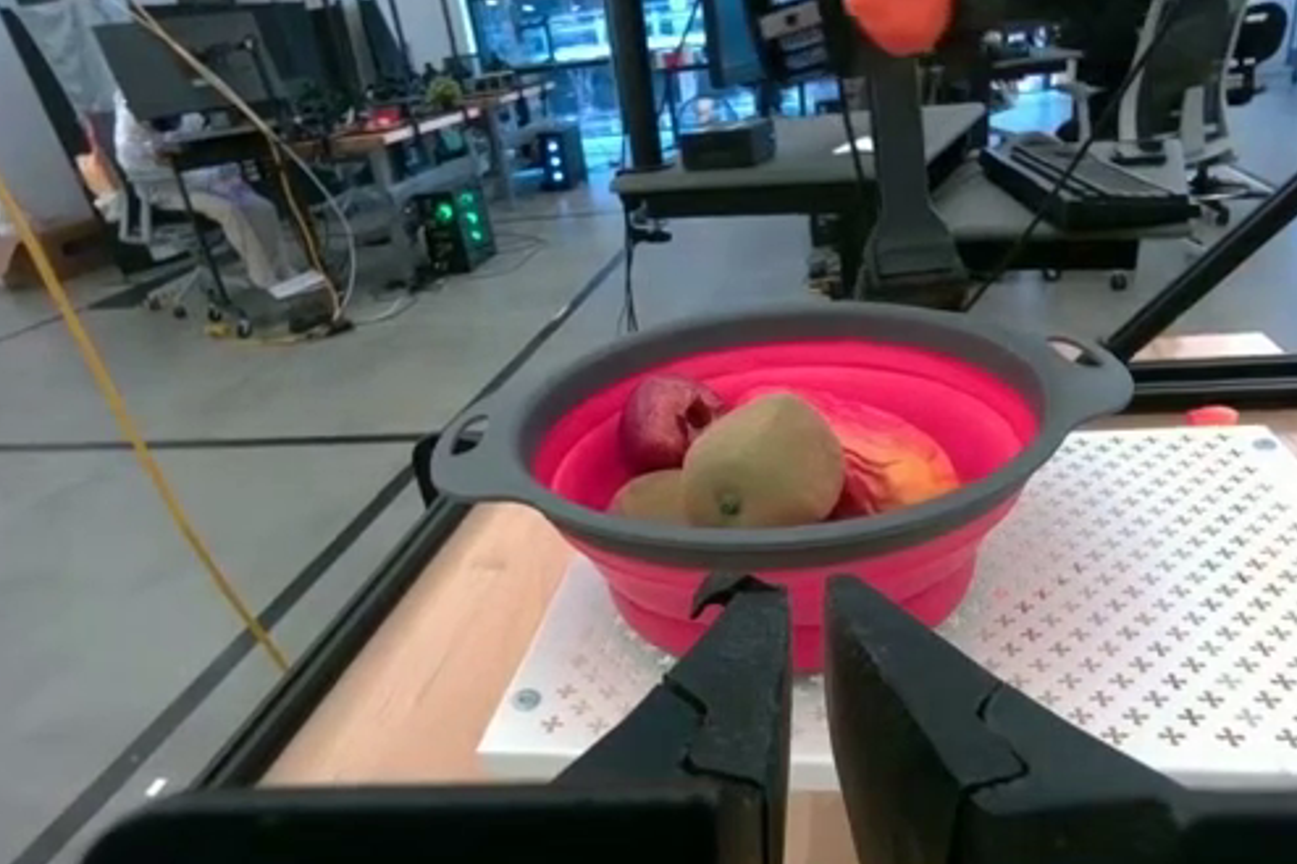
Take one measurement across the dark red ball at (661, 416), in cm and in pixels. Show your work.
True size ≈ 4.0 cm
Endpoints: (627, 462), (690, 378)
Size in the image = √((690 - 627)² + (462 - 378)²) = 105 px
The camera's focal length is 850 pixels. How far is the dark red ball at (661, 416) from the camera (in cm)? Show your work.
Distance from the camera = focal length × true size / size in the image = 850 × 4.0 / 105 = 32.4 cm
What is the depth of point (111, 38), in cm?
350.2
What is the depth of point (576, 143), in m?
5.745
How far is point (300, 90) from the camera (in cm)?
432.8
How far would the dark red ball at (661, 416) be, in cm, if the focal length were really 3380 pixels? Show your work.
Distance from the camera = focal length × true size / size in the image = 3380 × 4.0 / 105 = 128.8 cm
